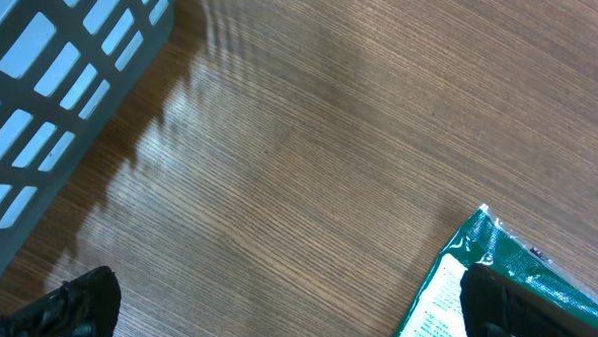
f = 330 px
Compared with the spot at column 588, row 230, is the spot at column 241, row 263 farther from the camera? True or false?
Answer:
False
Could you estimate how far the spot at column 242, row 57 is from the camera?
Answer:
Around 10.4 in.
how far the spot at column 242, row 57 from the spot at column 34, row 256
Answer:
Roughly 8.2 in in a straight line.
Camera distance of the spot at column 348, row 258?
Answer:
Looks like 9.7 in.
Is the spot at column 358, row 191 less than 20 in away from where the picture was taken? True or false?
Answer:
True
Give me the depth of the spot at column 34, row 256.
Answer:
It's roughly 8.7 in from the lens.
depth of the spot at column 119, row 151
Answer:
Approximately 9.4 in.
